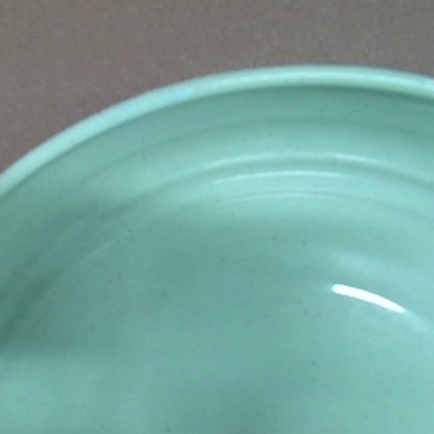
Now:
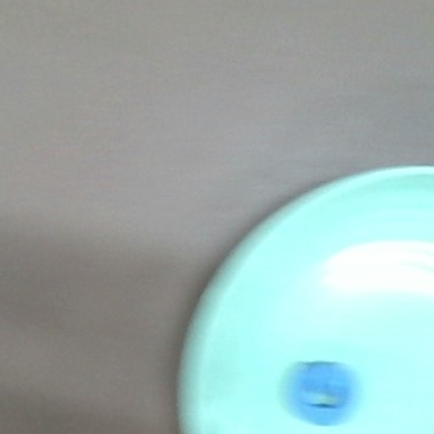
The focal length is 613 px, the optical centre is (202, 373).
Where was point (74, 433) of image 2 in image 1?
out of view
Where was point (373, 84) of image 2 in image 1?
out of view
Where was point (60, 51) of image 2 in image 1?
out of view
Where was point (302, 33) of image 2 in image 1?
out of view
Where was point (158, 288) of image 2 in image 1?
out of view
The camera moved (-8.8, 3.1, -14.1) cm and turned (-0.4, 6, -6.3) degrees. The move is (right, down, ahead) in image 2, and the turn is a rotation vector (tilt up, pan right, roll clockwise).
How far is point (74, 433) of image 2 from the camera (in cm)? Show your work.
Match in image 1: out of view, so can't triangulate
Depth by eye: about 30.2 cm
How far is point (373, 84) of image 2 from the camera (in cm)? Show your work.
Match in image 1: out of view, so can't triangulate
Depth by eye: about 26.8 cm
